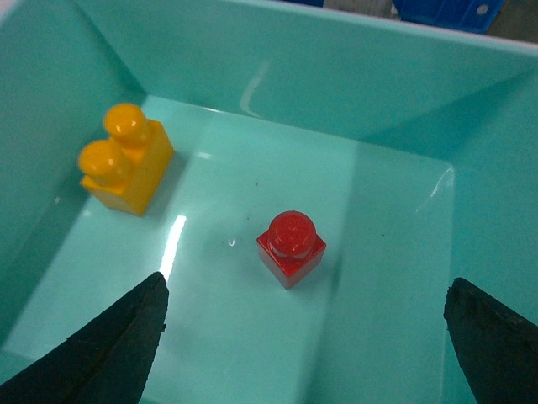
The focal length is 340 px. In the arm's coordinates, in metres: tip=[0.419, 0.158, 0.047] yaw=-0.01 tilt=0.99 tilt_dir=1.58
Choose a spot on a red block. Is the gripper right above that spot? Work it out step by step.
Red block: at (292, 247)
Where the gripper would land: (292, 336)
Error right in the image ≈ -0.001 m
Error up in the image ≈ 0.038 m
Image right, in the arm's axes = (cos(yaw), sin(yaw)) = (cos(-0.01), sin(-0.01)) = (1.000, -0.010)
Image up, in the arm's axes = (-sin(yaw), cos(yaw)) = (0.010, 1.000)
Move = error right * image right + error up * image up = -0.001 * (1.000, -0.010) + 0.038 * (0.010, 1.000) = (-0.001, 0.038) m
New position = tip + move = (0.419, 0.158) + (-0.001, 0.038) = (0.418, 0.196) m
Distance to move = sqrt((-0.001)^2 + 0.038^2) = 0.038 m
Lined up (within 0.02 m)? 0.038 >= 0.02, so no
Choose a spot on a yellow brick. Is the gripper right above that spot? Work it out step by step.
Yellow brick: at (124, 168)
Where the gripper would land: (292, 336)
Error right in the image ≈ -0.104 m
Error up in the image ≈ 0.090 m
Image right, in the arm's axes = (cos(yaw), sin(yaw)) = (cos(-0.01), sin(-0.01)) = (1.000, -0.010)
Image up, in the arm's axes = (-sin(yaw), cos(yaw)) = (0.010, 1.000)
Move = error right * image right + error up * image up = -0.104 * (1.000, -0.010) + 0.090 * (0.010, 1.000) = (-0.103, 0.091) m
New position = tip + move = (0.419, 0.158) + (-0.103, 0.091) = (0.316, 0.249) m
Distance to move = sqrt((-0.103)^2 + 0.091^2) = 0.137 m
Lined up (within 0.02 m)? 0.137 >= 0.02, so no
